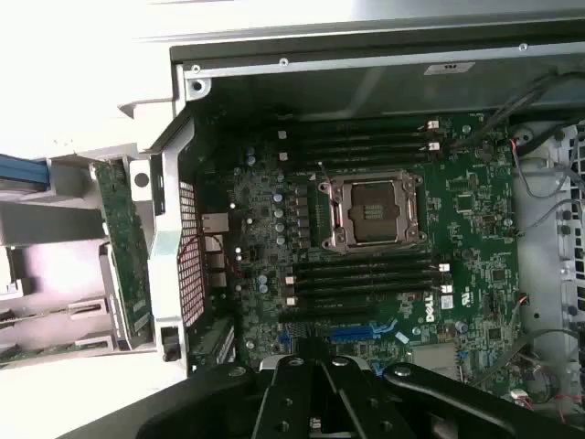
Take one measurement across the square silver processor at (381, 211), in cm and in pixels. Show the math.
True span ≈ 8.3 cm
Edges: (331, 214), (416, 209)
Span in the image = √((416 - 331)² + (214 - 209)²) = 85 px
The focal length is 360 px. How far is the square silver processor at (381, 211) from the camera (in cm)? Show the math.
Depth = focal length × true span / span in the image = 360 × 8.3 / 85 = 35.2 cm
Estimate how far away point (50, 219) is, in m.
0.282
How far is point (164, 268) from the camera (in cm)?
20.3
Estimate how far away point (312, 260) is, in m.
0.355
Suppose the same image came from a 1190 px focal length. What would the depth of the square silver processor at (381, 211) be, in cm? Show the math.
Depth = focal length × true span / span in the image = 1190 × 8.3 / 85 = 116.2 cm
